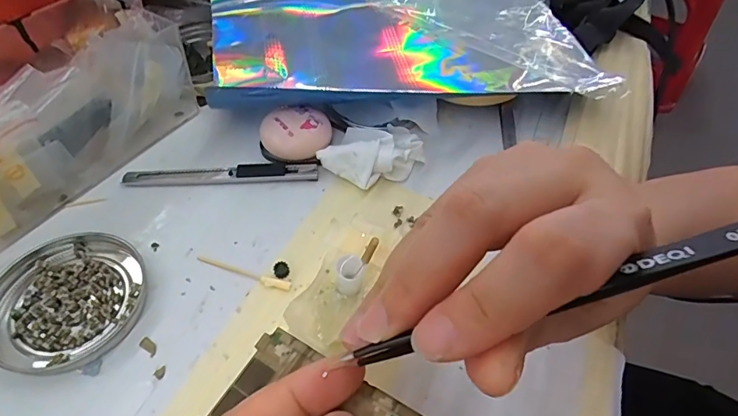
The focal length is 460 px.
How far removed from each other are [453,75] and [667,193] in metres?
0.177

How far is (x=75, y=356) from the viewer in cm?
23.1

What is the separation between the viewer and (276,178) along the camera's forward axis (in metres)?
0.308

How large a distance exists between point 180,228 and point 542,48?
1.029ft

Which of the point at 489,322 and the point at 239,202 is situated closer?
the point at 489,322

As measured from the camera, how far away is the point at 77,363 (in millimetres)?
229

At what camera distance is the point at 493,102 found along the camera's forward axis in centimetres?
36.8

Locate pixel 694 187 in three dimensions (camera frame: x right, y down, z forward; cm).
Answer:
(20.6, -1.3, 29.3)

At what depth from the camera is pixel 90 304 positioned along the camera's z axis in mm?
248

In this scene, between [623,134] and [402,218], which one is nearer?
[402,218]

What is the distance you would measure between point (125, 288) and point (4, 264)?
2.86 inches

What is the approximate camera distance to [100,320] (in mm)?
243

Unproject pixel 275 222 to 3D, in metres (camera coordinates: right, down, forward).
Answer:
(-0.059, 0.009, 0.290)

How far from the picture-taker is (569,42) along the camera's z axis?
39.0 centimetres

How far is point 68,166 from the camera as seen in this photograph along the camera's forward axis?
0.937 ft

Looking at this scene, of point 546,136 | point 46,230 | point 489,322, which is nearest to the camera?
point 489,322

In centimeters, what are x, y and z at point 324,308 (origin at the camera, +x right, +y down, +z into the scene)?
(-2.1, 4.7, 21.9)

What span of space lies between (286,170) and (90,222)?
123 mm

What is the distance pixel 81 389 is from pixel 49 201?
12.7cm

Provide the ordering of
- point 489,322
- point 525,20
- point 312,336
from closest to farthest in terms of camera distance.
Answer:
point 489,322 < point 312,336 < point 525,20

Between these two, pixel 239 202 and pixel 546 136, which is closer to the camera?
pixel 239 202

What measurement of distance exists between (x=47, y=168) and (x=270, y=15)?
22.5cm

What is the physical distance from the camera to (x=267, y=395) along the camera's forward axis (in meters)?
0.140
